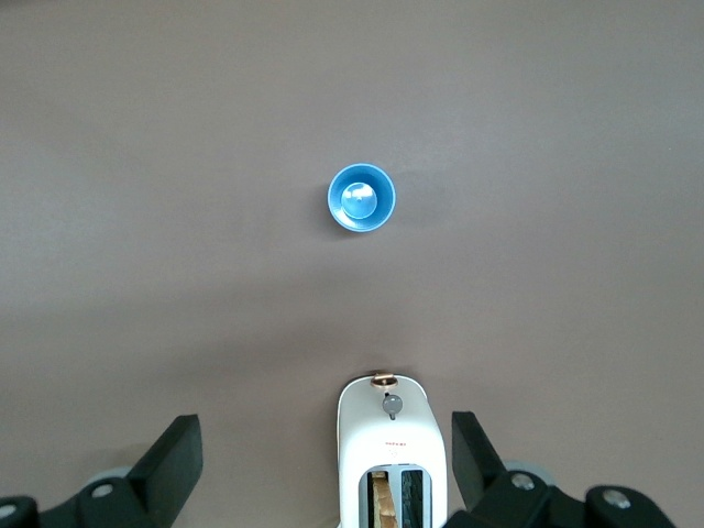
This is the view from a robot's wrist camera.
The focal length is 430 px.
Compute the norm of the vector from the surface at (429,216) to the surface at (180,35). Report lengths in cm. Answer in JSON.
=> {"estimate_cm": 43.8}
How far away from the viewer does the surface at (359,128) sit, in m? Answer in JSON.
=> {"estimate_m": 0.615}
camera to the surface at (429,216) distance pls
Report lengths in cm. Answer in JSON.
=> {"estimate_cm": 63.1}
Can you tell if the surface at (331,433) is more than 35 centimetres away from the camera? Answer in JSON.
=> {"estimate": true}
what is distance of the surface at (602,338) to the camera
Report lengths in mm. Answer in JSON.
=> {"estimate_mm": 654}
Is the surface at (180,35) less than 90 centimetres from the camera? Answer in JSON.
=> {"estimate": true}
